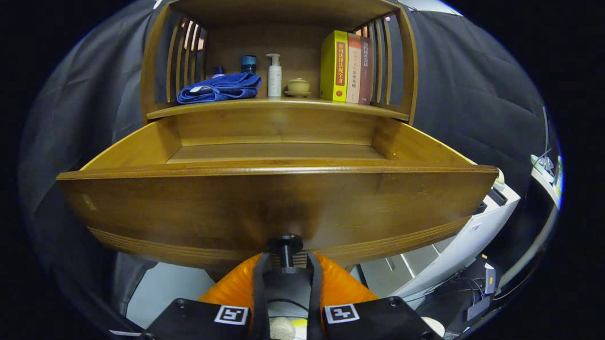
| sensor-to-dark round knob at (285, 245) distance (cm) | 13 |
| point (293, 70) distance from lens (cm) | 63 |
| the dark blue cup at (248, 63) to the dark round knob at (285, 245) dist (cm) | 69 |
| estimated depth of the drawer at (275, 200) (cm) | 12 |
